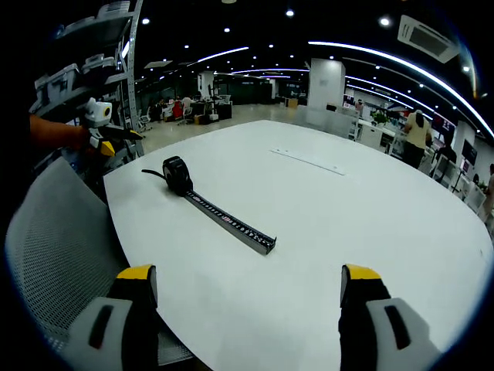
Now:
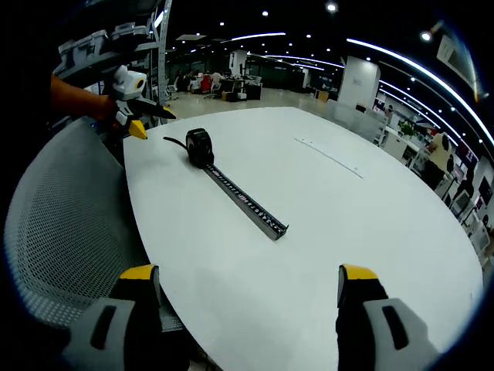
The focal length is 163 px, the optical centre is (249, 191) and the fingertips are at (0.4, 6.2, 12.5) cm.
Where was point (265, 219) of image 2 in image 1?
[252, 236]
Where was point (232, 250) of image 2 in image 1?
[225, 271]
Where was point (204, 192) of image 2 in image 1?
[188, 218]
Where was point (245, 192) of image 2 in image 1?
[228, 213]
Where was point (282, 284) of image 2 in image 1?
[281, 295]
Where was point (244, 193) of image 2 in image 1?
[227, 214]
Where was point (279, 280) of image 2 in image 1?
[276, 293]
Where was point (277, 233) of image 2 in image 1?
[266, 248]
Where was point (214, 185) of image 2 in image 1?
[197, 211]
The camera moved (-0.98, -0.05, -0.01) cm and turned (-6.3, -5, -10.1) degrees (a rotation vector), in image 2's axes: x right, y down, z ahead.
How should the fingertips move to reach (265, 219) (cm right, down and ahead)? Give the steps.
Same point in image 1: (252, 236)
Lens distortion: small
Corrected for the turn = (252, 236) rotated by (6.3, 5, 10.1) degrees = (260, 218)
Shift in x = 260 - 265 = -5 px, too small to triangulate
Estimated depth ≈ 27.3 cm
Right of the camera ≈ 2.7 cm
Down from the camera ≈ 4.9 cm
From the fingertips = (right, down, depth) - fingertips = (2.7, 4.9, 27.3) - (0.4, 6.2, 12.5) = (2.3, -1.3, 14.8) cm
Between the fingers? no
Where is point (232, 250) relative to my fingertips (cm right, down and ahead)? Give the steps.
Same point in image 1: (225, 271)
Lens distortion: small
Corrected for the turn = (225, 271) rotated by (6.3, 5, 10.1) degrees = (229, 245)
Shift in y = 245 - 250 = -5 px, too small to triangulate
Estimated depth ≈ 23.8 cm
Right of the camera ≈ -2.5 cm
Down from the camera ≈ 9.1 cm
From the fingertips = (right, down, depth) - fingertips = (-2.5, 9.1, 23.8) - (0.4, 6.2, 12.5) = (-2.9, 2.9, 11.3) cm
Between the fingers? no
